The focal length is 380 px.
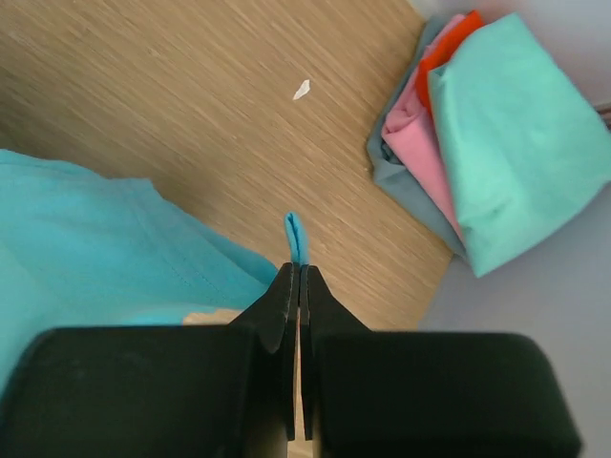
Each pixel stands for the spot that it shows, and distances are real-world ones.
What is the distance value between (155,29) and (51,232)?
0.234m

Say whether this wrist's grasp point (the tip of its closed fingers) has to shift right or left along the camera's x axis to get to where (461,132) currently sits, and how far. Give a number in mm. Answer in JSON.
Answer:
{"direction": "right", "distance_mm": 148}

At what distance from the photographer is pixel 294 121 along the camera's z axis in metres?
0.406

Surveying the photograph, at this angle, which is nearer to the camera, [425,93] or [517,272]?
[425,93]

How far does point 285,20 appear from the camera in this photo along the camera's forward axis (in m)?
0.396

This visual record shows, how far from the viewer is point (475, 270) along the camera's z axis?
44.0 cm

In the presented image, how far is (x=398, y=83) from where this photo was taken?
1.506ft

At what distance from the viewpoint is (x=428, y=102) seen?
1.249 feet

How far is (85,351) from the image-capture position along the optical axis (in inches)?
1.32

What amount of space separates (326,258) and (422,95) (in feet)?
0.667

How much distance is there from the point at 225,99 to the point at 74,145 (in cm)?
14.3

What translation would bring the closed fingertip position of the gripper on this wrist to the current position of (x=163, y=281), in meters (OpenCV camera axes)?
(-0.082, 0.013, 0.070)

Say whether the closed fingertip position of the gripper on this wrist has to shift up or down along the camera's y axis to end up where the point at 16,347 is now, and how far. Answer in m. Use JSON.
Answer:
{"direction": "down", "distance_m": 0.050}

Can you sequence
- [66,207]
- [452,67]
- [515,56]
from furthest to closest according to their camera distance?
[515,56] → [452,67] → [66,207]

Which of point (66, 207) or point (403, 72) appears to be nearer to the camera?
point (66, 207)

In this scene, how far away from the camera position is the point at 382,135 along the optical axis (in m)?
0.407

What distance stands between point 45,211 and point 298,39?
31.2 cm

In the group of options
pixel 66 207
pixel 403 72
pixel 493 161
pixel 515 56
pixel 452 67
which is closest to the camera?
pixel 66 207

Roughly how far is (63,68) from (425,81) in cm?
33.7

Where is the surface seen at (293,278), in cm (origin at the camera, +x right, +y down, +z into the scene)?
(-0.5, 1.7, 12.7)

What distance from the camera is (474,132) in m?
0.359

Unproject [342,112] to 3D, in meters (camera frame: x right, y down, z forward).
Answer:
(0.041, -0.134, 0.431)

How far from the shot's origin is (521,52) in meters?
0.408

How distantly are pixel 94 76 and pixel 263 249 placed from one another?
0.222 m

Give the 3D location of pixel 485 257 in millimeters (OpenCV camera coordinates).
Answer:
(205, 33, 427)

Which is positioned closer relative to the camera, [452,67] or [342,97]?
[452,67]

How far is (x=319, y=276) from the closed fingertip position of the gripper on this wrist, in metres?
0.020
